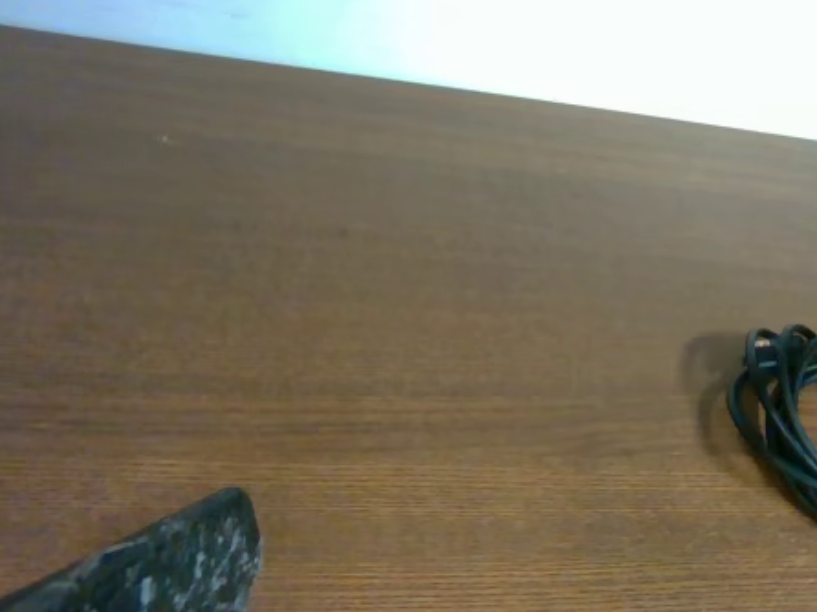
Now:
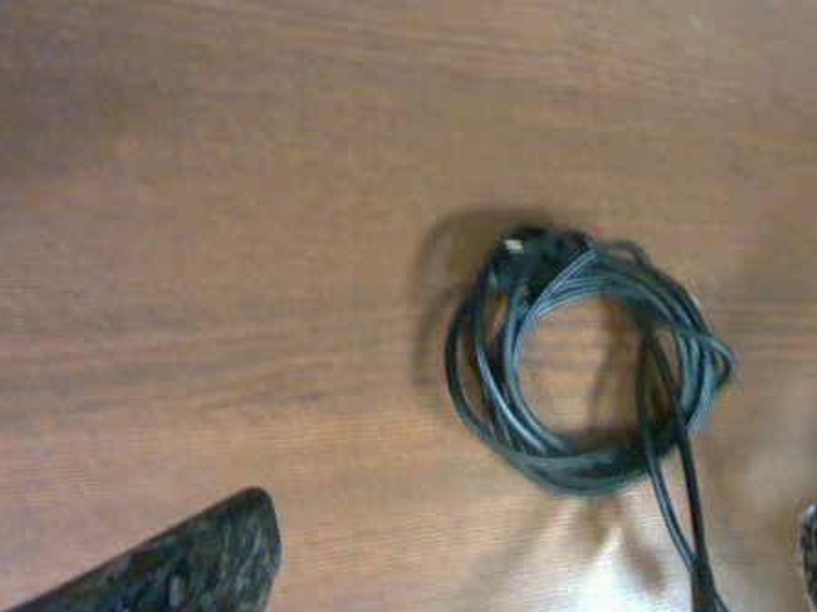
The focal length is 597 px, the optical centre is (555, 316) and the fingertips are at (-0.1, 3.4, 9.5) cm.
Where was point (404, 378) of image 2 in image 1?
[696, 444]
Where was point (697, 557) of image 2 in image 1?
out of view
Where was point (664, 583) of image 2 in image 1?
out of view
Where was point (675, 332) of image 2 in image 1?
out of view
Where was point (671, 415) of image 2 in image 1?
out of view
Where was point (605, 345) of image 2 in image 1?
out of view
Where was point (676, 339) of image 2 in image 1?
out of view
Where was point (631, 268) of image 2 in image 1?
out of view
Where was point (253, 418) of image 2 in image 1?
[578, 466]
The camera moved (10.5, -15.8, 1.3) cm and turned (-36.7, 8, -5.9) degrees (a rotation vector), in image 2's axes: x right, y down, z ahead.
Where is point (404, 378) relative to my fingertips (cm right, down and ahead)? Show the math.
Same point in image 1: (696, 444)
Lens distortion: small
Without the rotation = (696, 444) rotated by (36.7, -8, 5.9) degrees = (621, 55)
Parallax in y = 55 − 378 = -323 px
Pixels from centre = 55 − 316 = -261 px
Depth = (focal length × move down − pixels from centre × move ahead) / parallax = (597 × (-15.8) − (-261) × 1.3) / (-323) = (-9432.6 − (-339.3)) / (-323) = -9093.3 / (-323) = 28.2 cm
Right of the camera = (x − centre x) × depth / focal length = (404 − 555) × 28.2 / 597 = -7.1 cm
Down from the camera = (y − centre y) × depth / focal length = (378 − 316) × 28.2 / 597 = 2.9 cm
Offset = (right, down, depth) − fingertips = (-7.1, 2.9, 28.2) − (-0.1, 3.4, 9.5) = (-7.0, -0.5, 18.7) cm
Is that point where the fingertips would close? no
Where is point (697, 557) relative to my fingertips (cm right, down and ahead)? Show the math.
Same point in image 1: out of view, so can't triangulate
Depth by eye ≈ 29.7 cm
Right of the camera = (x − centre x) × depth / focal length = (697 − 555) × 29.7 / 597 = 7.1 cm
Down from the camera = (y − centre y) × depth / focal length = (557 − 316) × 29.7 / 597 = 12.0 cm
Offset = (right, down, depth) − fingertips = (7.1, 12.0, 29.7) − (-0.1, 3.4, 9.5) = (7.2, 8.6, 20.2) cm
Is that point where the fingertips would close? no
